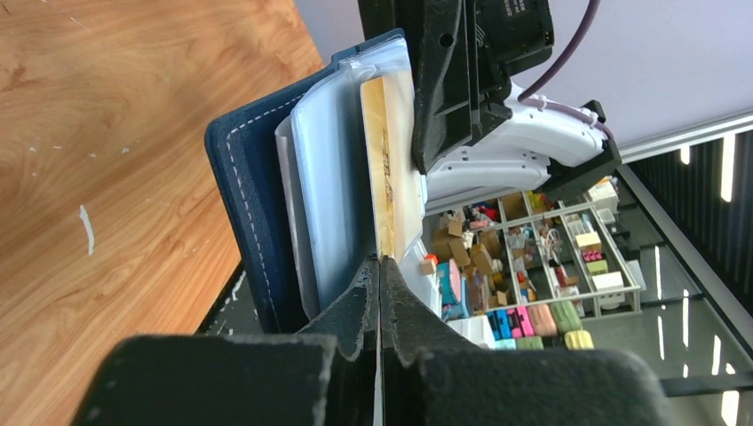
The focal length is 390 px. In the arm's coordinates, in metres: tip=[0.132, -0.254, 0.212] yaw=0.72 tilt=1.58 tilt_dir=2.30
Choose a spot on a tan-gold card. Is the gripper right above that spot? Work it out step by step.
Tan-gold card: pixel (388, 151)
Where the gripper would land: (63, 347)
Gap right in the image ≈ -0.017 m, after correcting for the viewing angle (in raw pixels, the point is right of the landing spot)
Gap up in the image ≈ 0.041 m
Image right, in the arm's axes = (cos(yaw), sin(yaw)) = (cos(0.72), sin(0.72)) = (0.752, 0.659)
Image up, in the arm's axes = (-sin(yaw), cos(yaw)) = (-0.659, 0.752)
Move = gap right × image right + gap up × image up = -0.017 × (0.752, 0.659) + 0.041 × (-0.659, 0.752) = (-0.040, 0.020) m
Goal = tip + move = (0.132, -0.254) + (-0.040, 0.020) = (0.092, -0.234) m
Length of the move = √((-0.040)² + 0.020²) = 0.045 m
Lined up (within 0.02 m)? 0.045 ≥ 0.02, so no
